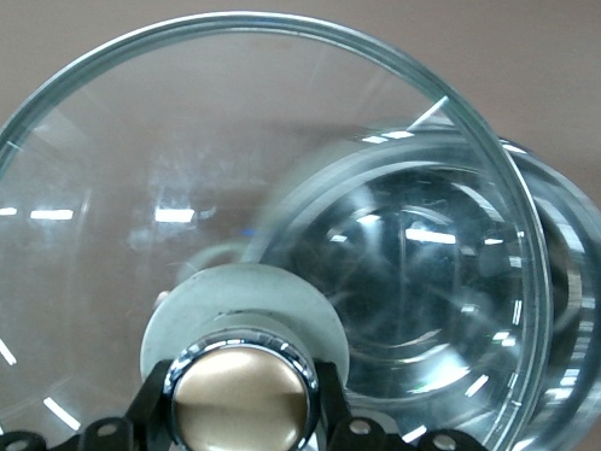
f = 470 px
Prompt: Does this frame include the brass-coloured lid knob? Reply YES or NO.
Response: YES

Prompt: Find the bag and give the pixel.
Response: I don't see the bag anywhere in the frame.

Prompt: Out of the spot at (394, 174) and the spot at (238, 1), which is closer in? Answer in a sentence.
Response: It's the spot at (394, 174).

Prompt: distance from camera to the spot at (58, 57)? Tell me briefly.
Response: 37.0 centimeters from the camera.

